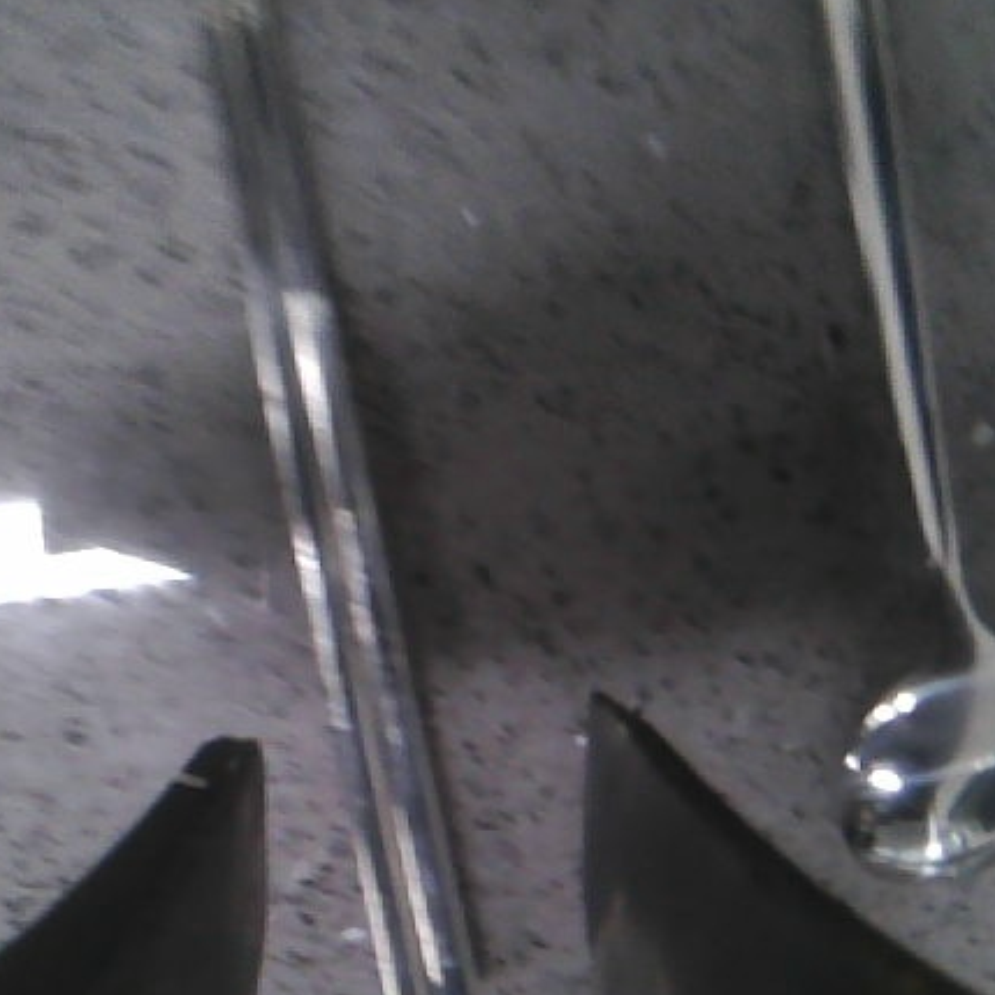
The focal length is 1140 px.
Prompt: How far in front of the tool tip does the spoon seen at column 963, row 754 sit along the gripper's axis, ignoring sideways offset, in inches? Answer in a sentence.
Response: The approach-axis offset between the TCP and the spoon seen at column 963, row 754 is 2 inches.

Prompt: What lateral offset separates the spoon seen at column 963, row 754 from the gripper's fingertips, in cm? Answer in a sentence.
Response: In the left-right direction, the spoon seen at column 963, row 754 is displaced from the claw by 8 centimetres to the right.

